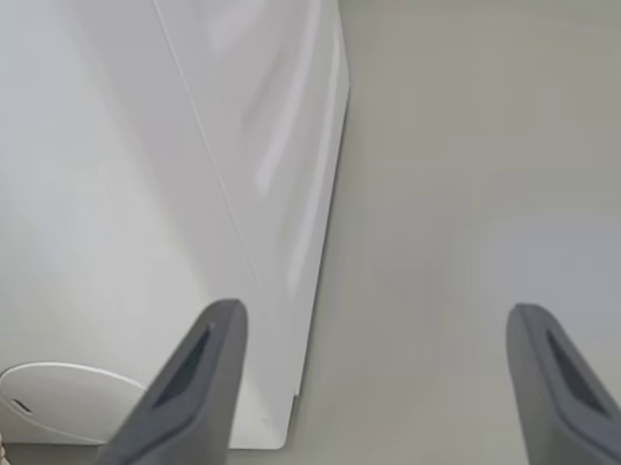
Q: I'd like to know which is nearer the camera: the washing machine near (x=32, y=66) or point (x=381, y=30).
A: washing machine near (x=32, y=66)
Q: how far is it point (x=617, y=454) to the washing machine near (x=32, y=66)
(in mm)
A: 203
Q: What distance separates point (x=617, y=454) from the camera in mm?
A: 77
Q: Give me the depth of point (x=22, y=55). (in mm)
A: 214
Q: closest to cam between point (x=562, y=228) and point (x=75, y=34)?
A: point (x=75, y=34)
